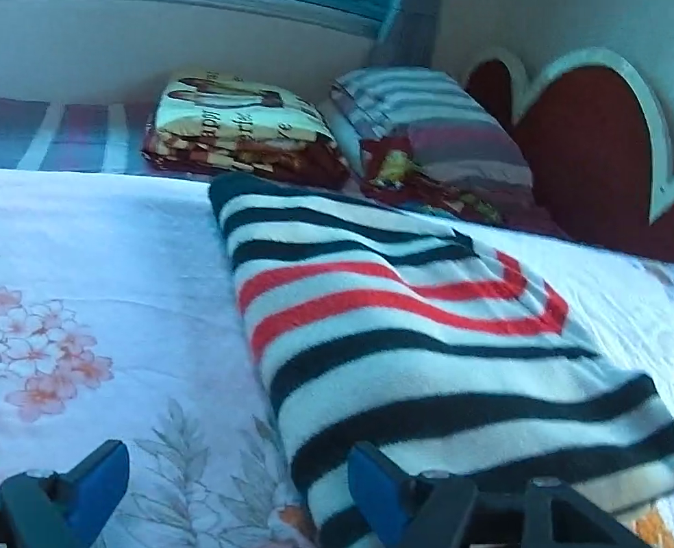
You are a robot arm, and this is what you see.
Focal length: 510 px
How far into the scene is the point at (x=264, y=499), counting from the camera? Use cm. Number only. 18.4
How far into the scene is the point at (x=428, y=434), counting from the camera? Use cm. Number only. 18.3
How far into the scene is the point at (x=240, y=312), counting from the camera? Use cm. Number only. 28.6
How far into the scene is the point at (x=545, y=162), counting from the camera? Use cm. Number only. 159.8
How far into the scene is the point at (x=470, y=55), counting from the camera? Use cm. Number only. 192.0
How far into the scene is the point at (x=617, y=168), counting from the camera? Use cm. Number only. 133.3
